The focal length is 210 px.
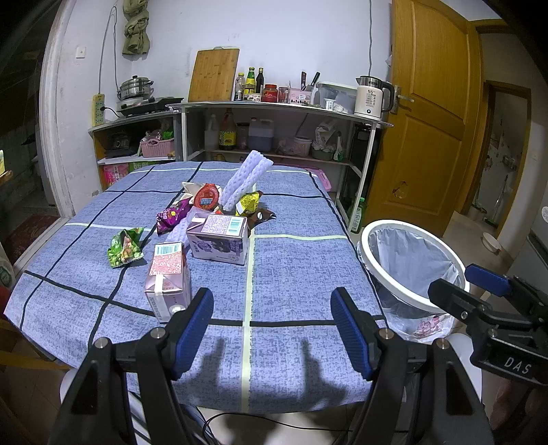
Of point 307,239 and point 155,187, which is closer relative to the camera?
point 307,239

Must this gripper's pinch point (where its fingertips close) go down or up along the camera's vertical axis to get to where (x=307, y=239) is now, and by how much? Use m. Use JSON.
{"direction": "up", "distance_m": 0.028}

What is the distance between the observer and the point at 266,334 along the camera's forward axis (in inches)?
7.39

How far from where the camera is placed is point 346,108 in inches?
39.10

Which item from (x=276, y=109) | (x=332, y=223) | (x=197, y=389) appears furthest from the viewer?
(x=276, y=109)

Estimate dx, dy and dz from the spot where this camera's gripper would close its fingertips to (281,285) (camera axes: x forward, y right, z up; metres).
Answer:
(0.114, 0.013, -0.025)

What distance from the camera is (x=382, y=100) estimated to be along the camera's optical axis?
0.803m

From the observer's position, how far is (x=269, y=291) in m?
0.237

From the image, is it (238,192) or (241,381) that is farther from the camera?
(238,192)

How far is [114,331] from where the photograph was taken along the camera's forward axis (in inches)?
6.22

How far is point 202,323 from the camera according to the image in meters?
0.091

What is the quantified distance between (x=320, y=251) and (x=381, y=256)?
8.38 inches

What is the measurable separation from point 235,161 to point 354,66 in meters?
1.120

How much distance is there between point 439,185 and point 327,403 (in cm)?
158.8

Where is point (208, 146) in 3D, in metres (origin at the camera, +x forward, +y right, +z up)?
(1.267, -0.411, 0.590)

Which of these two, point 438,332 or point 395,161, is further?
point 395,161

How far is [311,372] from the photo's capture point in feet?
0.511

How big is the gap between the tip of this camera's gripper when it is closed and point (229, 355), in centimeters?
8.9

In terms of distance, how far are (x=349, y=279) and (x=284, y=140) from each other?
1207mm

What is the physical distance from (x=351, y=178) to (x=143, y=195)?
1.246 metres

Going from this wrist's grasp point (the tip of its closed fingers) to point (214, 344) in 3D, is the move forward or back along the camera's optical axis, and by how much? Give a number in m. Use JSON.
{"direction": "forward", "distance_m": 0.043}

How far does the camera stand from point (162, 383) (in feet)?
0.152

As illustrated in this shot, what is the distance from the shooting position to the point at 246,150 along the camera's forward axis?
4.239ft

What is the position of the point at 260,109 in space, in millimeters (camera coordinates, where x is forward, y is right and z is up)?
(1215, -71, 830)

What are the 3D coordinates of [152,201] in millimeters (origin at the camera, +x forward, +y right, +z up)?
(393, -251, 71)

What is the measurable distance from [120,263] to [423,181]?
157.4cm

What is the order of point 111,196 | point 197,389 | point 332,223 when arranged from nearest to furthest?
1. point 197,389
2. point 332,223
3. point 111,196
